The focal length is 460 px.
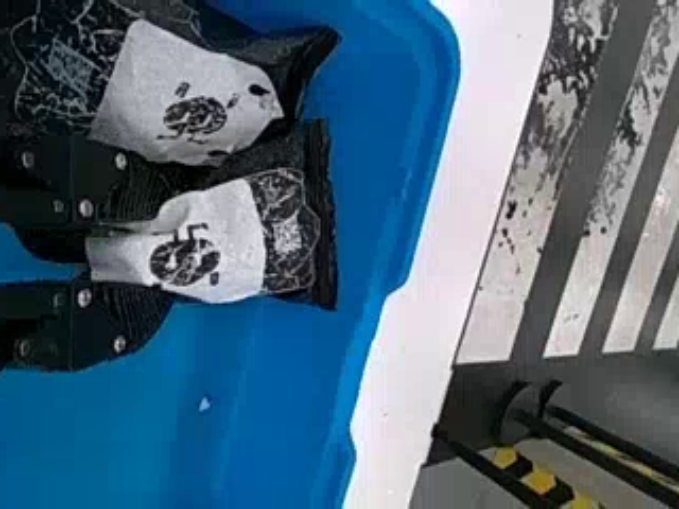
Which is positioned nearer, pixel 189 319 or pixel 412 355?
pixel 189 319

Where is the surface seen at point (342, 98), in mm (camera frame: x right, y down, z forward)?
(1, -77, 225)

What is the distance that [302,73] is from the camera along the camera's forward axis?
186 millimetres

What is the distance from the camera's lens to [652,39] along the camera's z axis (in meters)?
2.156

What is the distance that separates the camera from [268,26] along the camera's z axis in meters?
0.194

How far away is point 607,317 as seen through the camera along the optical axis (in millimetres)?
2715

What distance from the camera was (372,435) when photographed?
35.2 centimetres

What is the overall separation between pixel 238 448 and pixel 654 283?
11.567 ft

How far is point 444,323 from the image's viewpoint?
376 millimetres

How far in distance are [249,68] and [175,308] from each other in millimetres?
126

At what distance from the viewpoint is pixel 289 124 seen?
0.189 m

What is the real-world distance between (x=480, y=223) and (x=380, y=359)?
0.445 ft

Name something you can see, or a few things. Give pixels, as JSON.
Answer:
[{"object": "black packet", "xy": [238, 242]}]

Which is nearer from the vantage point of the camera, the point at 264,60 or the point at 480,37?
the point at 264,60

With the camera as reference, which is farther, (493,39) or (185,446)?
(493,39)

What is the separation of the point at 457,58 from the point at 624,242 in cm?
282.3

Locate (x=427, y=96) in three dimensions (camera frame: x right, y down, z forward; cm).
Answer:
(3.9, -7.0, 20.5)

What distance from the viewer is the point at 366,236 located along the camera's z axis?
220mm
